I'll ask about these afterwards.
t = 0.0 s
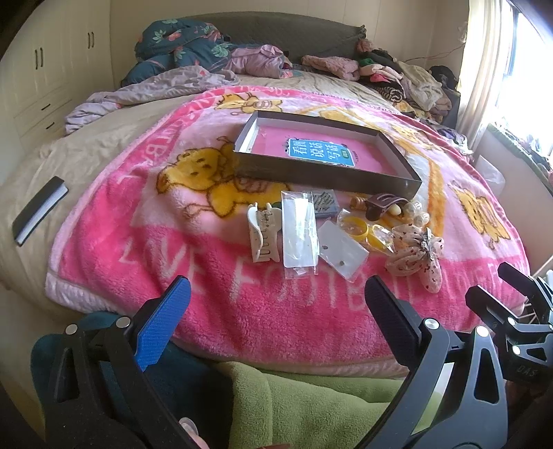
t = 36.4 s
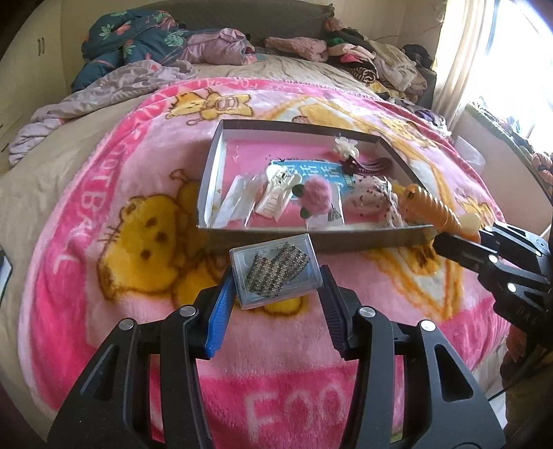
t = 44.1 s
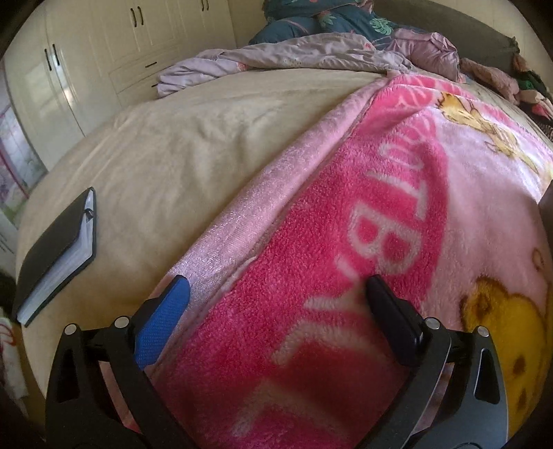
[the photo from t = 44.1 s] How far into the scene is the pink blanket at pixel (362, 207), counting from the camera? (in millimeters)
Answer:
Roughly 119 millimeters
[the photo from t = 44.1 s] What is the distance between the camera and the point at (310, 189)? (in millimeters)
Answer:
Roughly 132 millimeters
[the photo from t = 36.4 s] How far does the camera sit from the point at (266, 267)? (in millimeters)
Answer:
Roughly 105 millimeters
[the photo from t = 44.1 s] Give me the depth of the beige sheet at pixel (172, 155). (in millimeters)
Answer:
Roughly 222 millimeters
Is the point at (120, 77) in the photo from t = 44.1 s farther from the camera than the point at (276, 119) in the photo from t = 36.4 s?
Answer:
Yes
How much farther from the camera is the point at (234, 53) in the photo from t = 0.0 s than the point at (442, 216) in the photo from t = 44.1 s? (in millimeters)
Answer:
937 millimeters
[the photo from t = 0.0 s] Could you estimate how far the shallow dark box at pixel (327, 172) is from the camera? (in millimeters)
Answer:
Roughly 289 millimeters
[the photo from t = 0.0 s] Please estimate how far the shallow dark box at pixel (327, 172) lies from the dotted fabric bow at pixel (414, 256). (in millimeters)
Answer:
Roughly 162 millimeters
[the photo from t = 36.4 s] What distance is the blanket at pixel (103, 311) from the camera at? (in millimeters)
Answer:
Roughly 138 millimeters
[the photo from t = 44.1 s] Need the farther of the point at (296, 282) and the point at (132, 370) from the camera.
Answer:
The point at (296, 282)
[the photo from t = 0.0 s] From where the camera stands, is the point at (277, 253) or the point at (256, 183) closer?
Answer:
The point at (277, 253)
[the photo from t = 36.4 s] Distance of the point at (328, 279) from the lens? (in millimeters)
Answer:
Roughly 103 millimeters
